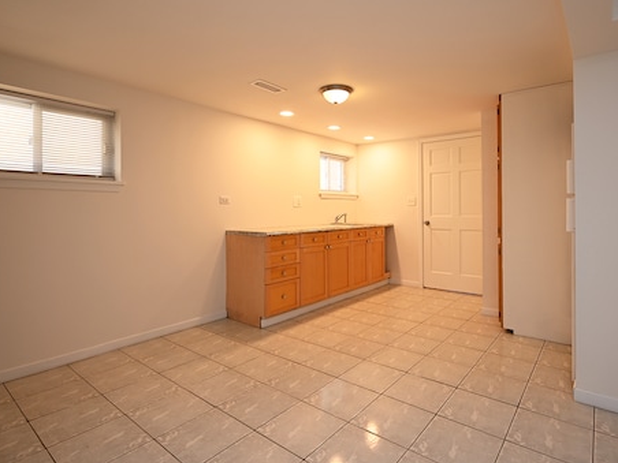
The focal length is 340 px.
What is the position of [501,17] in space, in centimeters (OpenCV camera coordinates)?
(115, -129, 187)

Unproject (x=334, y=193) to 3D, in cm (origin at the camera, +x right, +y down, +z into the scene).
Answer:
(43, -63, 542)

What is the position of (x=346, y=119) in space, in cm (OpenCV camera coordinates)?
(49, -142, 419)

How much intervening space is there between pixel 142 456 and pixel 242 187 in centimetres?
284

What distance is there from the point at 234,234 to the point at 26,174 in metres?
1.82

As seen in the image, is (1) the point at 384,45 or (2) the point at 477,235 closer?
(1) the point at 384,45

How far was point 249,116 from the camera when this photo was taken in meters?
4.13

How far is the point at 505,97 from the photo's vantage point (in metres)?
3.14

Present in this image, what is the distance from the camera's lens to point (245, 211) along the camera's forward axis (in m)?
4.22

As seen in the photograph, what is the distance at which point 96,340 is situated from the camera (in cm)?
314

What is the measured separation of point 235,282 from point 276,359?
4.11 ft

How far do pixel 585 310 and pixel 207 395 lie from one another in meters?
2.51

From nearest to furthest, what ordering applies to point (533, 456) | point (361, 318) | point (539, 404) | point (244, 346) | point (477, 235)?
point (533, 456) < point (539, 404) < point (244, 346) < point (361, 318) < point (477, 235)

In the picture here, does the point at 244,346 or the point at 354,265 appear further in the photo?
the point at 354,265

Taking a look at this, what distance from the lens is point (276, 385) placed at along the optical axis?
2.49 meters

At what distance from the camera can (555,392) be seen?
7.27 ft

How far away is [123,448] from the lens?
1.93 m

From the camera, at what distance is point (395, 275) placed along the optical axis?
5500 mm

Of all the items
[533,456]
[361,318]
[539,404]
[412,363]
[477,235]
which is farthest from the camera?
[477,235]

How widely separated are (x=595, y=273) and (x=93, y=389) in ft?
11.2

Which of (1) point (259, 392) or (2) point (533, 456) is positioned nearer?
(2) point (533, 456)

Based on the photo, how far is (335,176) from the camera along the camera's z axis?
18.9 ft

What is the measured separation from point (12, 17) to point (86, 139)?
1.14 m
